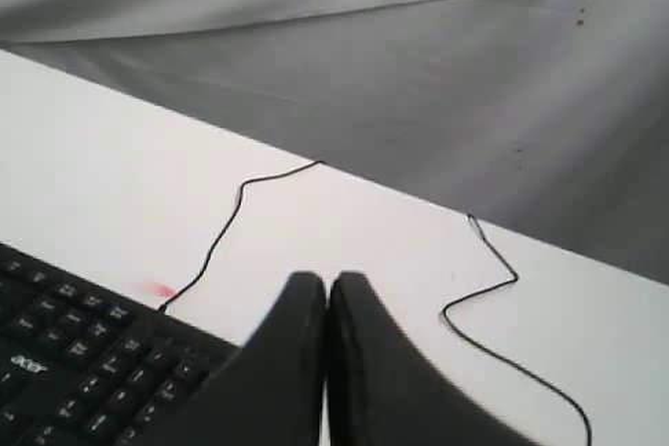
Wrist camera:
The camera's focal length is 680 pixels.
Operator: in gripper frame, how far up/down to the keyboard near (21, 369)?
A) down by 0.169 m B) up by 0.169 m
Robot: A)
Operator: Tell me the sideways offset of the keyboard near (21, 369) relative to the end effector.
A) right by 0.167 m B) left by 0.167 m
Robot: B)
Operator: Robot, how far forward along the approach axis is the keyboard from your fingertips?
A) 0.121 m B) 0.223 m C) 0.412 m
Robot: B)
